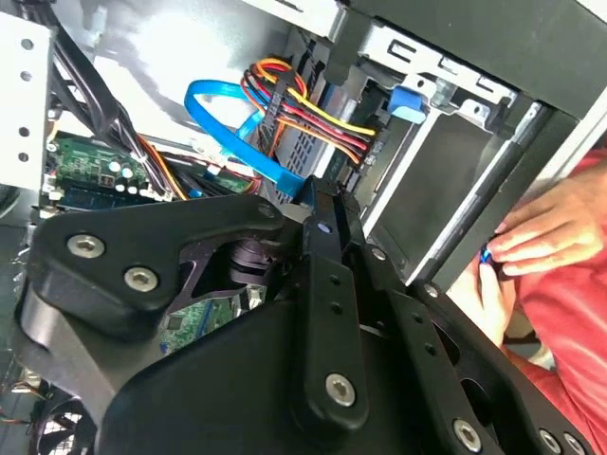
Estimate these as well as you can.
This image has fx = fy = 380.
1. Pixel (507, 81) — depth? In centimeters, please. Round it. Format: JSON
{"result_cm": 16}
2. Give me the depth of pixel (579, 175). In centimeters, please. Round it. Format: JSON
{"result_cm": 47}
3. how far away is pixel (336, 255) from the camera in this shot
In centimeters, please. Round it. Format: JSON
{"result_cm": 11}
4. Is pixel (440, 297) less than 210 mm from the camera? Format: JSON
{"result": true}
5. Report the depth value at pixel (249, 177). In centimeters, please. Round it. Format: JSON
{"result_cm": 28}
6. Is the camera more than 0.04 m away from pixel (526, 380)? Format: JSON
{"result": true}
